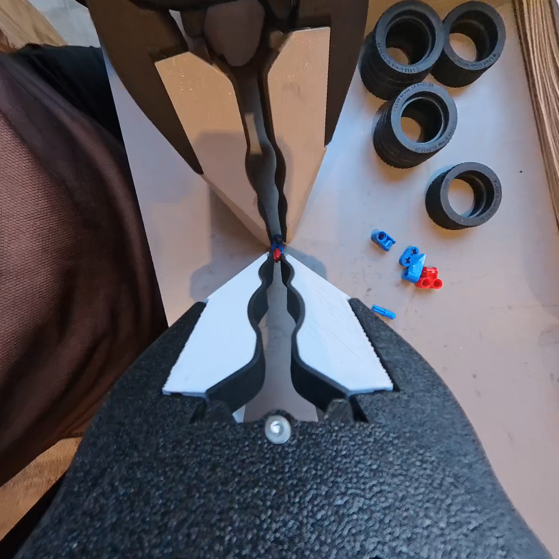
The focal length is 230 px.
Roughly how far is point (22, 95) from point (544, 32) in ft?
1.069

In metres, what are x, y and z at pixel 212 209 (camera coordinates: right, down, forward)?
(-0.047, -0.048, 0.163)

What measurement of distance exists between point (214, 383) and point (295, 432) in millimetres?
26

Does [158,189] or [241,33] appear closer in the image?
[241,33]

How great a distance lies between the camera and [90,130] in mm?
177

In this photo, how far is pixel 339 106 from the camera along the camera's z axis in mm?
102

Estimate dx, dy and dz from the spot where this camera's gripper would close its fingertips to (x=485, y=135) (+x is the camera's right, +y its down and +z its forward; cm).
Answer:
(14.6, -8.7, 1.3)

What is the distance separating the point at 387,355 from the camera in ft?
0.242

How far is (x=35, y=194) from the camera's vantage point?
0.410 feet

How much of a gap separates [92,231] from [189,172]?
0.074 meters

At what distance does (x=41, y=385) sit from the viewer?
137 mm

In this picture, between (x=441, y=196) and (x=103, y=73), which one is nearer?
(x=441, y=196)

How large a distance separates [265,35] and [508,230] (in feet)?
0.650

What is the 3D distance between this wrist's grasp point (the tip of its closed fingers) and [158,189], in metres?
0.096

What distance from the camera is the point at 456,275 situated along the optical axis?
17.1cm

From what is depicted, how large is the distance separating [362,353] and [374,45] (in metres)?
0.178

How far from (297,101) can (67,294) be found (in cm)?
16.3

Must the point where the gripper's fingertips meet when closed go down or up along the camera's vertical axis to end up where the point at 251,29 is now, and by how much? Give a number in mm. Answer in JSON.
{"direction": "up", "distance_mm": 89}

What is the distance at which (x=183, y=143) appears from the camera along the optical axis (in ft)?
0.331

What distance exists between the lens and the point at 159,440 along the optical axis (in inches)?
1.95

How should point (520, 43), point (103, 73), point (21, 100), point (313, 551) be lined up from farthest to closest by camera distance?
point (103, 73), point (520, 43), point (21, 100), point (313, 551)

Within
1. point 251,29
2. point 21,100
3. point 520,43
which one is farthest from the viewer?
point 520,43

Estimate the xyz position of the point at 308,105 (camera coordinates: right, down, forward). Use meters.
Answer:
(0.012, -0.074, 0.100)

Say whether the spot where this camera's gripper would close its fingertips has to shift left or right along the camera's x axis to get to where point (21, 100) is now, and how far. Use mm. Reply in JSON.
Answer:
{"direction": "left", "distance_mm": 147}

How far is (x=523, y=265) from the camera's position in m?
0.172

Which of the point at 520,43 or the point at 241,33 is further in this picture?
the point at 520,43

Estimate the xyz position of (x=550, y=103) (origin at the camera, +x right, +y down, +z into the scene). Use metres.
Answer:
(0.181, -0.118, 0.156)
